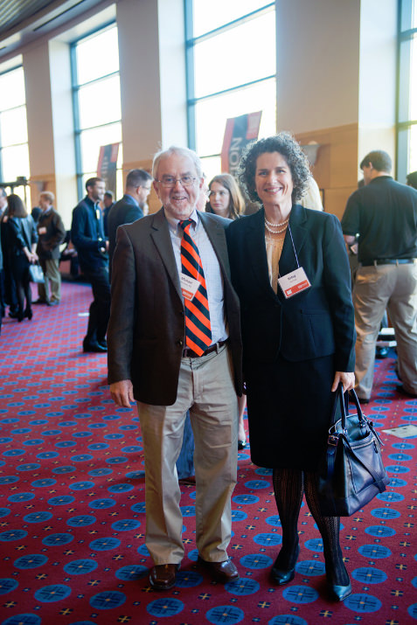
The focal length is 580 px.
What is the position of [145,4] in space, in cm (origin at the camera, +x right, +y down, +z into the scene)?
(-113, -554, 1043)

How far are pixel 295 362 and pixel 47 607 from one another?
1.20 m

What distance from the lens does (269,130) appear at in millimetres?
8750

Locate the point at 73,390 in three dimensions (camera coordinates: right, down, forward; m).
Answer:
(-1.14, 0.66, 4.89)

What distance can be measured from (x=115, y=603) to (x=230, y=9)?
9.54 meters

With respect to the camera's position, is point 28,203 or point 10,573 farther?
point 28,203

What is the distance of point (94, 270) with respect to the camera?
586 centimetres

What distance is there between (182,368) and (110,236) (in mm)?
2955

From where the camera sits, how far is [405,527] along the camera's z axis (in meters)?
2.50

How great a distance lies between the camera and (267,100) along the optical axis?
8891mm

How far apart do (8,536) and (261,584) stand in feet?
3.76

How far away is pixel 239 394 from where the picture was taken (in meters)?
2.16

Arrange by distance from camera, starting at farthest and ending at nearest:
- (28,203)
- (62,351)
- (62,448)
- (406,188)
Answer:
(28,203) > (62,351) > (406,188) > (62,448)

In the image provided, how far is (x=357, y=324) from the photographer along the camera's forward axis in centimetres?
436

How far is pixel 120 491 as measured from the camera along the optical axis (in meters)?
2.97

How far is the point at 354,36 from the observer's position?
6.71 m

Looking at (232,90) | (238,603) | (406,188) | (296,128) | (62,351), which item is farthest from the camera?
(232,90)

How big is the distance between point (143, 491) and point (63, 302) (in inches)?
305

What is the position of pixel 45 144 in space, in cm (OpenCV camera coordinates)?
(-403, -416, 1436)

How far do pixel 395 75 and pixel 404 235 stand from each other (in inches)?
145

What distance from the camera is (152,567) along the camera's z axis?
2207 mm

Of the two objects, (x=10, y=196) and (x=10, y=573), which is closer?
(x=10, y=573)

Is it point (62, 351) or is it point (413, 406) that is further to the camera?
point (62, 351)
